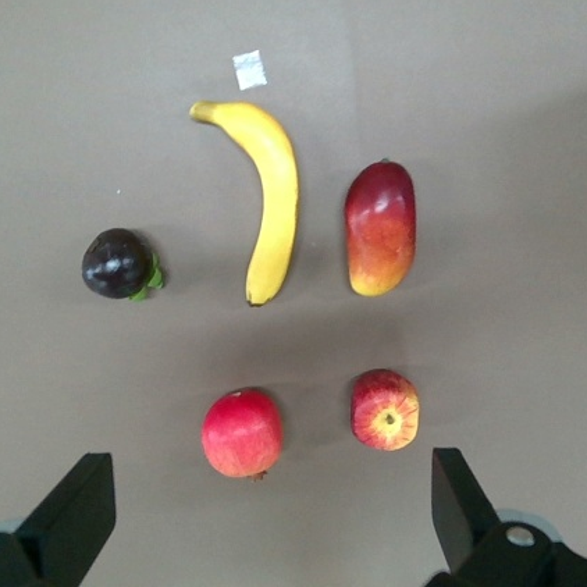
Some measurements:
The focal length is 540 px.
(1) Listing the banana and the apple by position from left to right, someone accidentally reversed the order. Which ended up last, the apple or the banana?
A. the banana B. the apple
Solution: A.
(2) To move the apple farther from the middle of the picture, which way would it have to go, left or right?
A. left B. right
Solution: B.
